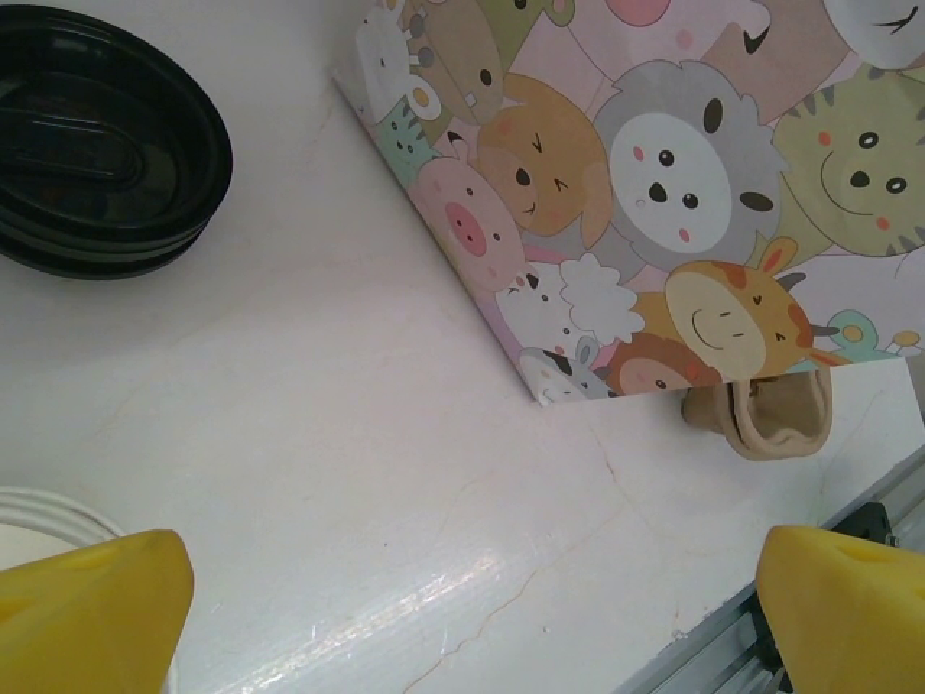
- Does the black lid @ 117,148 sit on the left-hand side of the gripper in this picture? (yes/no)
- yes
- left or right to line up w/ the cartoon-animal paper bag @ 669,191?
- right
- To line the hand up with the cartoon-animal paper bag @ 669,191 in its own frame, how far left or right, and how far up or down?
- 6.8 cm to the right, then 3.6 cm up
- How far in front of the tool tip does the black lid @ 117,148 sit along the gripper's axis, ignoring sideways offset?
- 15.1 cm
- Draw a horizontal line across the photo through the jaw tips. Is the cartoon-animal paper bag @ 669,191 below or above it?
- above
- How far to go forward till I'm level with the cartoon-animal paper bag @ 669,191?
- 12.8 cm
